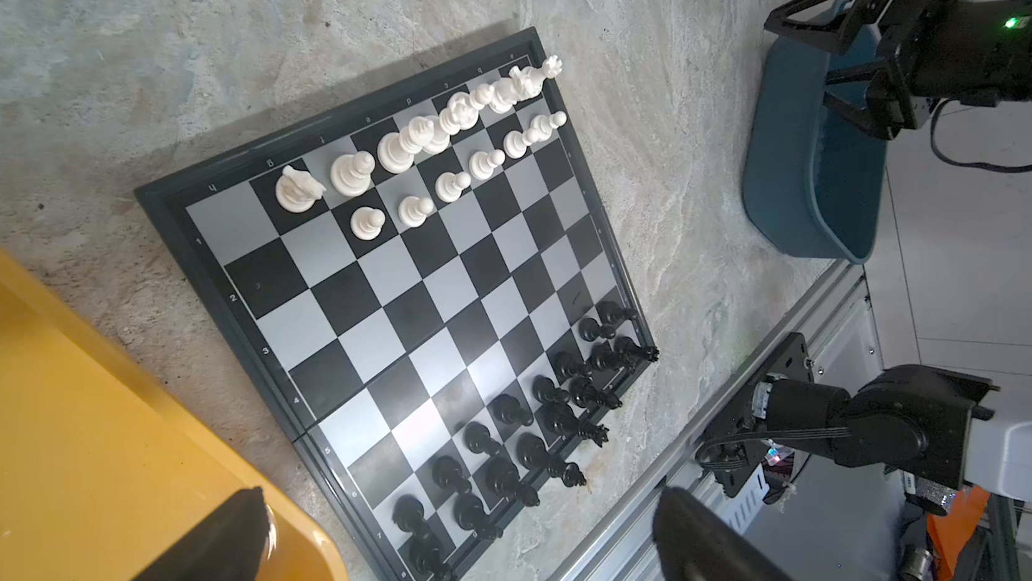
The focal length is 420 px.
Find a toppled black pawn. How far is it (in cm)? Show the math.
Pixel: (533, 450)
Endpoints: (518, 442), (577, 485)
Size in the image = √((577 - 518)² + (485 - 442)²) = 73 px
Real size ≈ 4.5 cm
Depth = focal length × real size / size in the image = 420 × 4.5 / 73 = 25.9 cm
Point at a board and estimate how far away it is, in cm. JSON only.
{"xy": [379, 335], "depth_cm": 22.4}
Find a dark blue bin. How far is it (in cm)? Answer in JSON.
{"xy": [806, 222], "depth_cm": 40.2}
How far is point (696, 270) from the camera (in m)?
0.40
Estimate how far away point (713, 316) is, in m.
0.42
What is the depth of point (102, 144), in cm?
18.6
